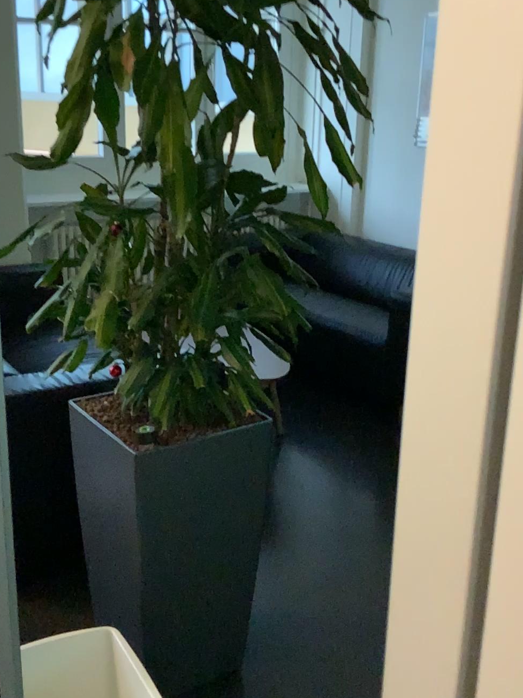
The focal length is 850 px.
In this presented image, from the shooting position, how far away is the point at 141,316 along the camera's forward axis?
205cm

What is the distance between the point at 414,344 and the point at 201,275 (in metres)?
1.59

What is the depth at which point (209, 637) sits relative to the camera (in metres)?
2.27

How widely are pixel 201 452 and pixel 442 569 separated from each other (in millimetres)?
1659

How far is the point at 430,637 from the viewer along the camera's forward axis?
0.41m

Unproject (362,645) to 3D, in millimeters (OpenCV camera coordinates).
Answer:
(284, 836, 2420)

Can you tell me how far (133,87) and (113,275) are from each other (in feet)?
1.48

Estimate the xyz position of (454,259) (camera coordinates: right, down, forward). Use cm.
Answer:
(8, -4, 37)

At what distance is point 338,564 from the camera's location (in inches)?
111

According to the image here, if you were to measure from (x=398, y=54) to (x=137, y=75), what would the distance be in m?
3.62

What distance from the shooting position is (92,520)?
7.41 ft

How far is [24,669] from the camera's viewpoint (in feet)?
6.81

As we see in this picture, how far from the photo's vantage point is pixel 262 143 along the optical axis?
72.4 inches

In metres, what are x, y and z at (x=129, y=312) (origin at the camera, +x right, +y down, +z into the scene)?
(-0.32, -0.09, 2.04)

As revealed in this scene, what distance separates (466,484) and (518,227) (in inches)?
4.5

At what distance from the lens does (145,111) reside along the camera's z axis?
171 centimetres

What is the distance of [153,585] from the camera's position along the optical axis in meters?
2.10
